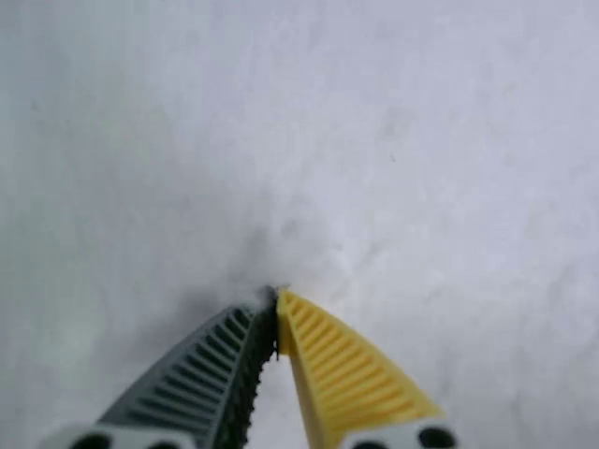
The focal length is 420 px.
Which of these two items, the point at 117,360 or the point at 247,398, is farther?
the point at 117,360

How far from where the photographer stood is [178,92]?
4.75 inches

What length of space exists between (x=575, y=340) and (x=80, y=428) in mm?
137

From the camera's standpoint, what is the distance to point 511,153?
125 mm

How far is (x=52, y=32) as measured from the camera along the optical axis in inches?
4.65

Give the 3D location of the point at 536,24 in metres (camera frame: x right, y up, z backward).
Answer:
(0.069, 0.058, -0.122)

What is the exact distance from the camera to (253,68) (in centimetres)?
12.1

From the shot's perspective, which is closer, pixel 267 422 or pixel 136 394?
pixel 136 394

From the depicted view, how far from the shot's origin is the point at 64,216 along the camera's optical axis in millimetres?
123

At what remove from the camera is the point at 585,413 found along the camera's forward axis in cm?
13.4

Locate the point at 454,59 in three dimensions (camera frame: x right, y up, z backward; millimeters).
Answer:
(45, 48, -122)

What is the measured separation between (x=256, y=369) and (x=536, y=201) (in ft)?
0.311

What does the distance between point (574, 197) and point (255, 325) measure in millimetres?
102

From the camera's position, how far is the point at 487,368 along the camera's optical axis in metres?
0.131

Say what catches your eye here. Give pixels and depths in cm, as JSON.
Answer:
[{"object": "white table", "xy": [375, 141], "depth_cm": 12.4}]

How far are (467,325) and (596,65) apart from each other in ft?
0.282

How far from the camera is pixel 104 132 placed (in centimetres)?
12.1
